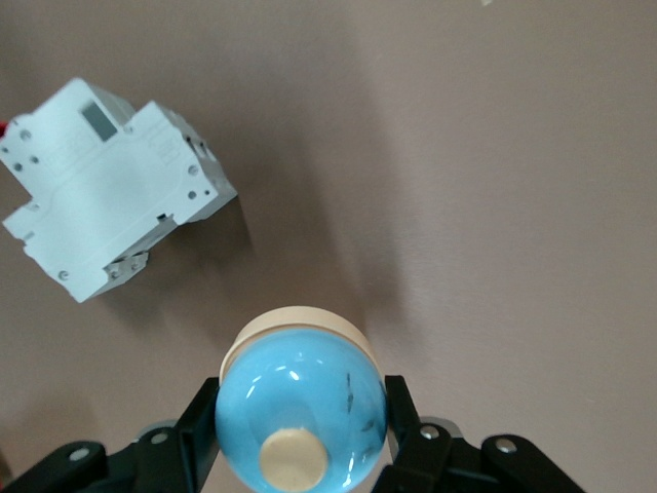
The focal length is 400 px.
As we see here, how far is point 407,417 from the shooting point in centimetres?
12.3

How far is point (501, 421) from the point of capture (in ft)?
0.666

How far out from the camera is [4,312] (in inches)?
7.55

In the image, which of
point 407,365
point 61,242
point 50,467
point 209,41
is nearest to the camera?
point 50,467

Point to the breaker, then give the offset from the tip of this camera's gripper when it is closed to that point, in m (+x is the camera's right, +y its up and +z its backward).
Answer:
(107, 184), offset (-0.075, 0.084, 0.013)

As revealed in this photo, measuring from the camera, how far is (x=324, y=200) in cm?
18.7

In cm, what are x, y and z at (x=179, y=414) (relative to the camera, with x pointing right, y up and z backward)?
(-7.7, -8.4, -20.0)

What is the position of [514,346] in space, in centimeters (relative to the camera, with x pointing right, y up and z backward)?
(9.2, -4.9, -19.8)

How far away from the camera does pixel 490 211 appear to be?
18.8cm

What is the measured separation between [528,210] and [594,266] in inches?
1.75

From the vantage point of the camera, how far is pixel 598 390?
0.201m

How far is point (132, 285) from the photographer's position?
7.52 inches

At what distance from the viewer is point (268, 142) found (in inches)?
7.21

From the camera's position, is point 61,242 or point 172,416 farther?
point 172,416

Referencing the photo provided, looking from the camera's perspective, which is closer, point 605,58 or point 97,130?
point 97,130

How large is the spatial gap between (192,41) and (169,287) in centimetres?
11.3

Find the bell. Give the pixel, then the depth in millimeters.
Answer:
(299,408), 116 millimeters

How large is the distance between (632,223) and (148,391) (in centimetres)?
25.2

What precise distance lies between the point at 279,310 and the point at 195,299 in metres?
0.065
